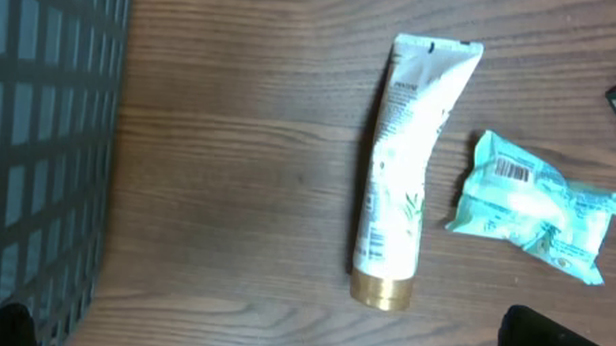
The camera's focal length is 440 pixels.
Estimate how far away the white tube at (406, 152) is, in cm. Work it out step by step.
Physical size ≈ 20.4 cm
Endpoints: (363, 302), (440, 39)
Size in pixels = sqrt((440 - 363)^2 + (302 - 39)^2) = 274 px
Depth = focal length * physical size / size in pixels = 440 * 20.4 / 274 = 32.8 cm
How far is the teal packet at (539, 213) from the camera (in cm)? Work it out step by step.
Physical size ≈ 6.5 cm
Endpoints: (526, 249), (557, 170)
Size in pixels = sqrt((557 - 526)^2 + (249 - 170)^2) = 85 px
Depth = focal length * physical size / size in pixels = 440 * 6.5 / 85 = 33.6 cm
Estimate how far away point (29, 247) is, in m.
0.221
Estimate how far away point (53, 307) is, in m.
0.265
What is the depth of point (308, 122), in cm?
36.6
